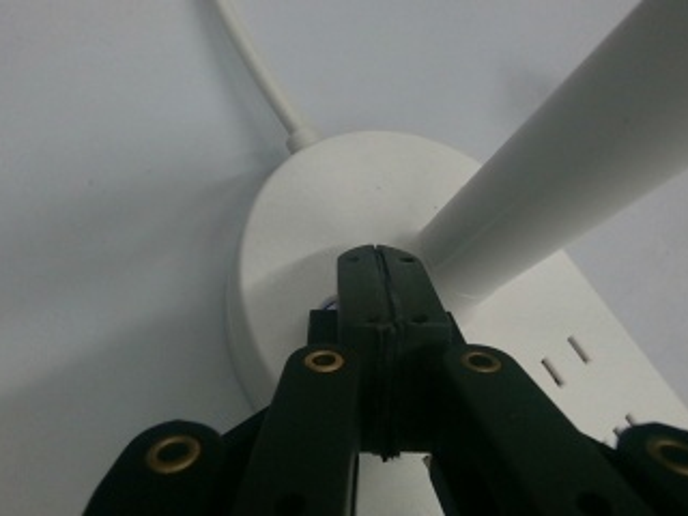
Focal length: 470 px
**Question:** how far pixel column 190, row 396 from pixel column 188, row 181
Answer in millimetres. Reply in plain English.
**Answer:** Roughly 67 mm in a straight line.

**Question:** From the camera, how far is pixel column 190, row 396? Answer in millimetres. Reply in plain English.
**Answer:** Close to 118 mm.

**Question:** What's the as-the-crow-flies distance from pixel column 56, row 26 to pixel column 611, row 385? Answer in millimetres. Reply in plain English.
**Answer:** Around 207 mm, point to point.

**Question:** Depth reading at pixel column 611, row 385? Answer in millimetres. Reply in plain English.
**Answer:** The camera is 128 mm from pixel column 611, row 385.

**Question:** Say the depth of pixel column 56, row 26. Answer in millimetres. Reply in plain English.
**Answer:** Maybe 154 mm.

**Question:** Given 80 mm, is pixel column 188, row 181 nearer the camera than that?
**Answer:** No.

